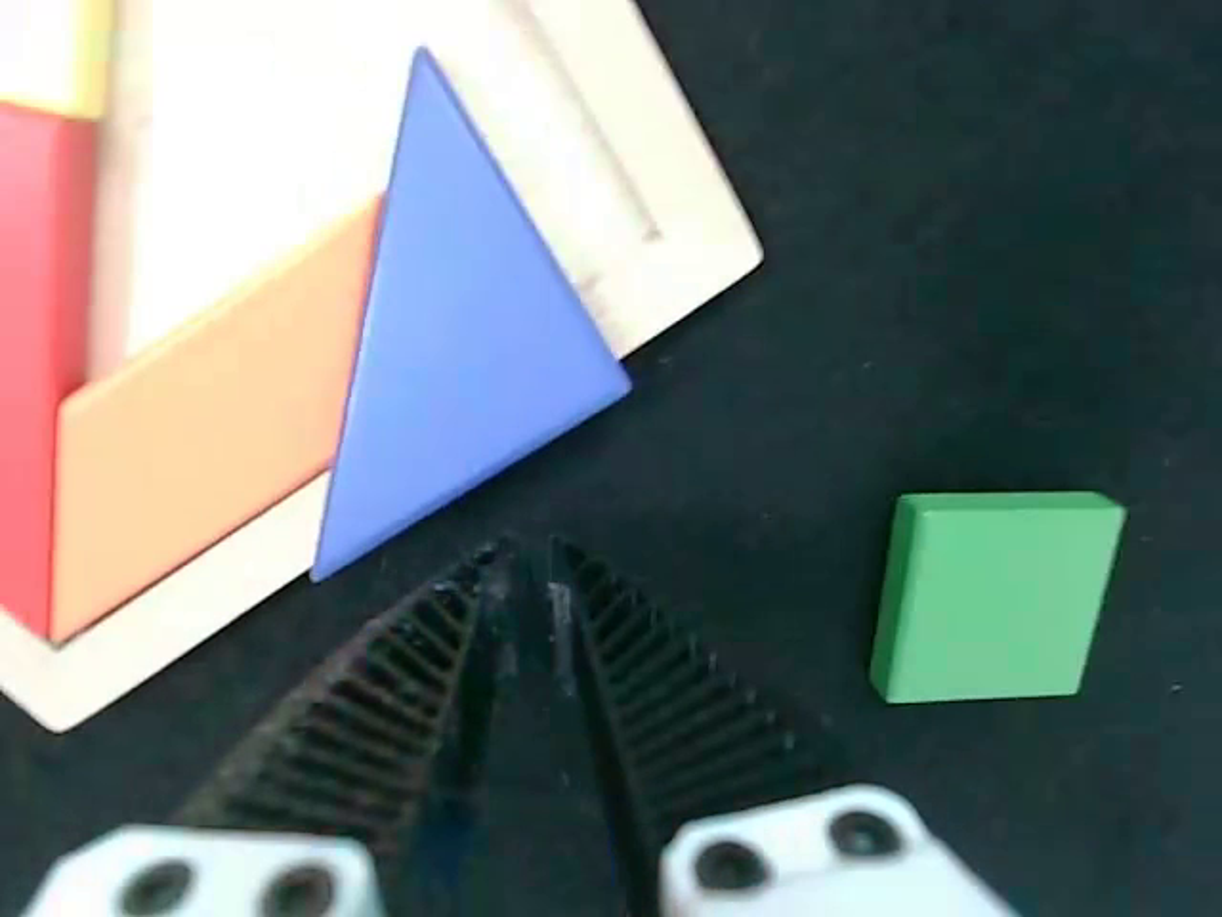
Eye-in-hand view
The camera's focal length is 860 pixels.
measured depth of the blue triangle - 11.6 cm
distance from camera to the green square - 14.2 cm
true width of the green square - 3.7 cm
